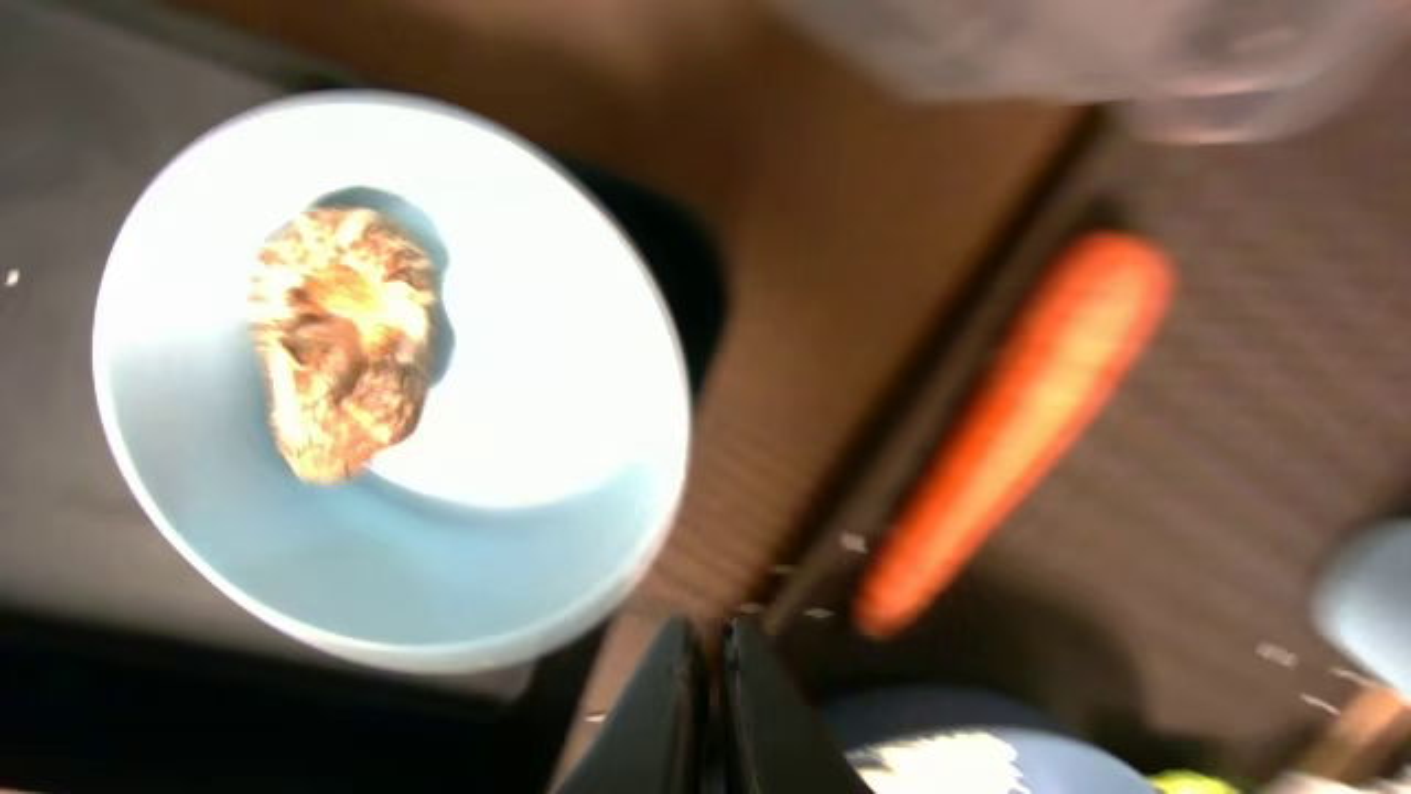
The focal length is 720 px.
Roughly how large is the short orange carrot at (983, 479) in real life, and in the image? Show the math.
True size ~ 14.1 cm
Edges: (879, 636), (1142, 241)
Size in the image = sqrt((1142 - 879)**2 + (636 - 241)**2) = 475 px
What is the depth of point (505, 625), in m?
0.173
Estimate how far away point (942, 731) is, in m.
0.213
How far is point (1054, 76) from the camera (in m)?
0.199
